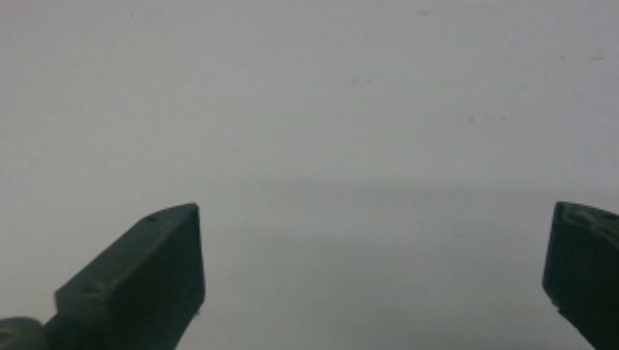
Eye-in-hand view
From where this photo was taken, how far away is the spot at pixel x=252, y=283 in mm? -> 147
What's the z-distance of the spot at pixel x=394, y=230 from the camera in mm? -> 149
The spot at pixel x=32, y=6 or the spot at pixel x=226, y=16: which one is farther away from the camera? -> spot at pixel x=32, y=6
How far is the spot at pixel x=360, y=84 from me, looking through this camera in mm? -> 191
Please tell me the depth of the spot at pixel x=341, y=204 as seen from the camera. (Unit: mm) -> 159
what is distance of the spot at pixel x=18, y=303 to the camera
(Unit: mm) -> 159
